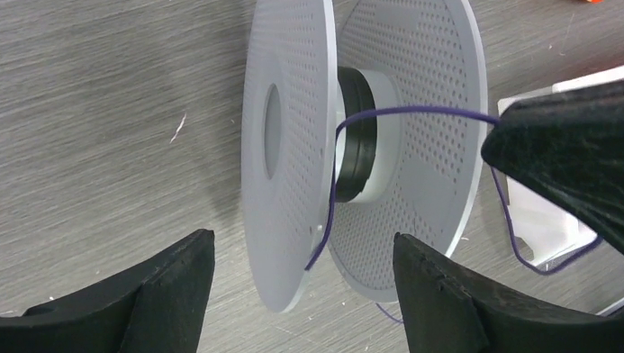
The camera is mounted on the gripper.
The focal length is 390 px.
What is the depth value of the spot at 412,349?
4.7 inches or so.
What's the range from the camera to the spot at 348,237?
Maybe 9.1 inches.
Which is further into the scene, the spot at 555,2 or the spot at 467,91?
The spot at 555,2 is further.
